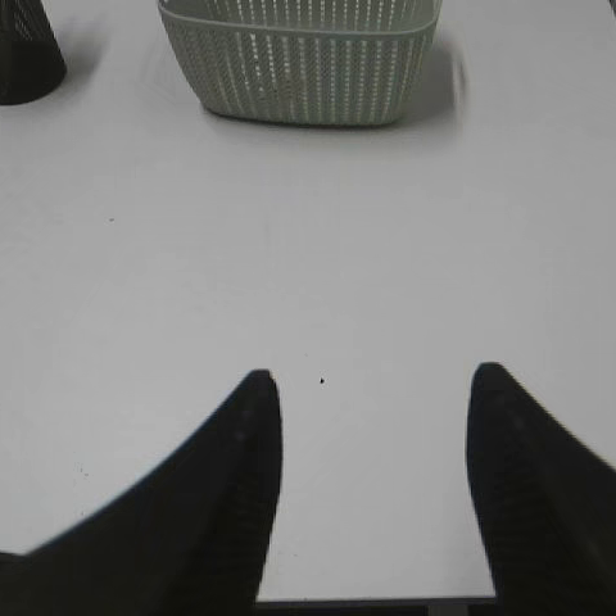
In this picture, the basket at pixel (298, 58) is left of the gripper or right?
Going by the photo, left.

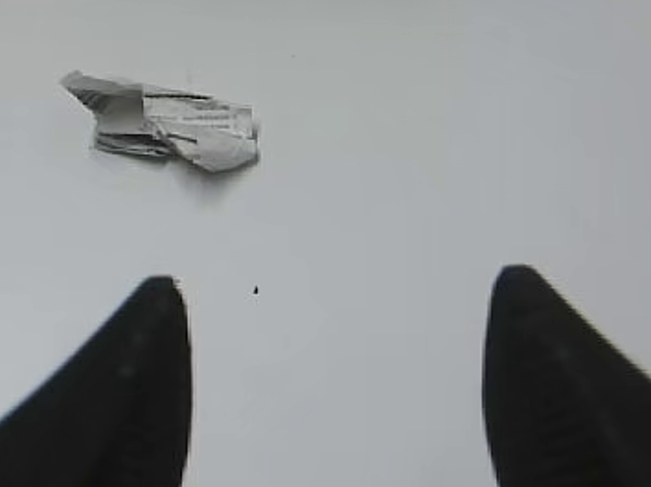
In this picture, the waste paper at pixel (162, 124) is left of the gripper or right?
Going by the photo, left.

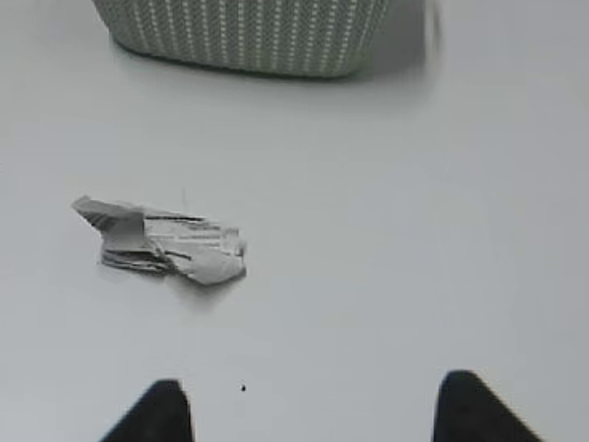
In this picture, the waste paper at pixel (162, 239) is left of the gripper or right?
Going by the photo, left.

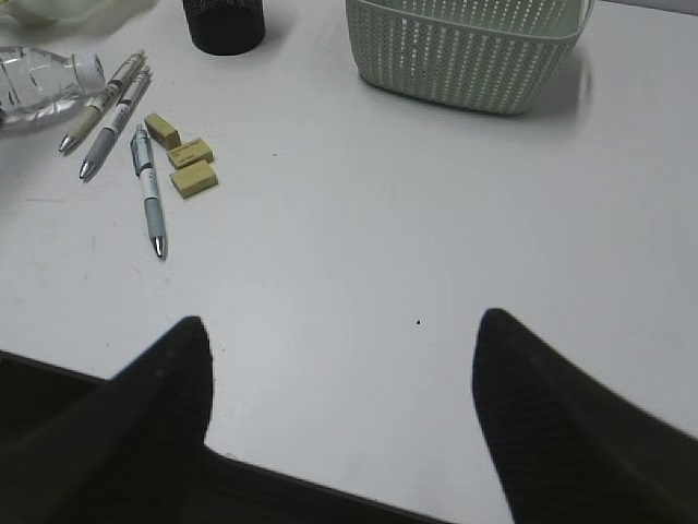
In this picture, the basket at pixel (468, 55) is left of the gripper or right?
Going by the photo, right.

